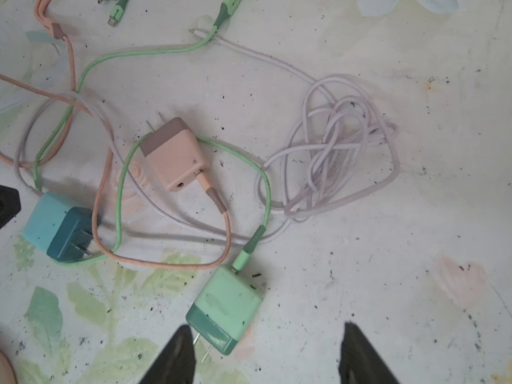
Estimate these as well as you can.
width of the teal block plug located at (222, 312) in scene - 40 mm.
